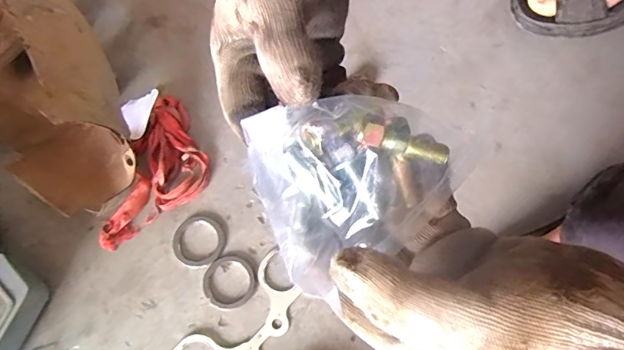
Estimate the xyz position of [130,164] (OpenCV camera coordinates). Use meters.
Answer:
(-0.194, -0.011, 0.475)

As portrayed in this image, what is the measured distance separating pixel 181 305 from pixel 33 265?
17.7 centimetres

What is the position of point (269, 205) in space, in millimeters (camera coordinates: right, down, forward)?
(-21, 15, 216)

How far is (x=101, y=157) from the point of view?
51.3 cm

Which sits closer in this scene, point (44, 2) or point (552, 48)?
point (44, 2)

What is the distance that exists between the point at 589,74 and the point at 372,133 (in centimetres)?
47.6

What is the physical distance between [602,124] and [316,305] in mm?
394

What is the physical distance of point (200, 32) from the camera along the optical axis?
587 millimetres

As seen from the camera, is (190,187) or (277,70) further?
(190,187)

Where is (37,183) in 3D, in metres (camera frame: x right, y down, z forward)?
(-0.290, 0.009, 0.469)

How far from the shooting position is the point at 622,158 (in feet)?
1.65

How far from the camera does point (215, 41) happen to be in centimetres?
25.9

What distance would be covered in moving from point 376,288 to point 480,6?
0.52 m

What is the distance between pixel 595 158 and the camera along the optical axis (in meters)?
0.50

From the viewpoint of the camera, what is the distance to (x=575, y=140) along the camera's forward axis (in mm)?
511

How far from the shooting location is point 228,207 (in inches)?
19.81

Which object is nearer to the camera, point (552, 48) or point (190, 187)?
point (190, 187)

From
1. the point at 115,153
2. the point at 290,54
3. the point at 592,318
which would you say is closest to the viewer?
the point at 592,318

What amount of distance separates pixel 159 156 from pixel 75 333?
206 millimetres

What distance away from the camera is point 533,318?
0.16m

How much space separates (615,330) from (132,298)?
1.438 ft

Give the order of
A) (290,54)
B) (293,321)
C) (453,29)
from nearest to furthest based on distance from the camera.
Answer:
(290,54)
(293,321)
(453,29)

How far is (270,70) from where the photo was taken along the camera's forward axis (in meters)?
0.23
